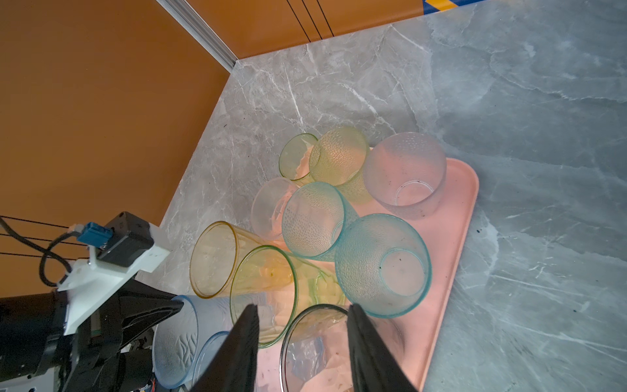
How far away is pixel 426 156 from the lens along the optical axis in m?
0.211

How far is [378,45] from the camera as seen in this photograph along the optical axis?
0.425 meters

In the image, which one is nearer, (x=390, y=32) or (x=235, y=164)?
(x=390, y=32)

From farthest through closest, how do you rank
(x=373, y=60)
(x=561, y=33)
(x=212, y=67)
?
(x=212, y=67) → (x=373, y=60) → (x=561, y=33)

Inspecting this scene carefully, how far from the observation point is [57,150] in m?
0.504

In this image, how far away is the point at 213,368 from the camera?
0.210 ft

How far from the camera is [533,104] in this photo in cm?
26.4

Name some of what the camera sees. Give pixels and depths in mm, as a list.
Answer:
- smoky grey-rimmed tumbler (315,332): 191 mm
- salmon-pink tray (465,217): 257 mm

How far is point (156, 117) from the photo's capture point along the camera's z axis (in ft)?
2.093

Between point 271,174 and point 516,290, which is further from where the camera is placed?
point 271,174

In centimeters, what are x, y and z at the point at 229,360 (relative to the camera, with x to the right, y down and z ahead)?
(-2.3, 4.7, 6.6)

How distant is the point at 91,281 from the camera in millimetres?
188

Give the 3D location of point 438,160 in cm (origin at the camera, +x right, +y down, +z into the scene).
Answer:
(12.2, -2.6, 20.3)

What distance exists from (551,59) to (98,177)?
0.894 meters

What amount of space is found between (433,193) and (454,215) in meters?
0.096

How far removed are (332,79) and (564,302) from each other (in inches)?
17.64

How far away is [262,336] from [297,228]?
10.0cm

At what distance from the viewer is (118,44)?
55.3 cm
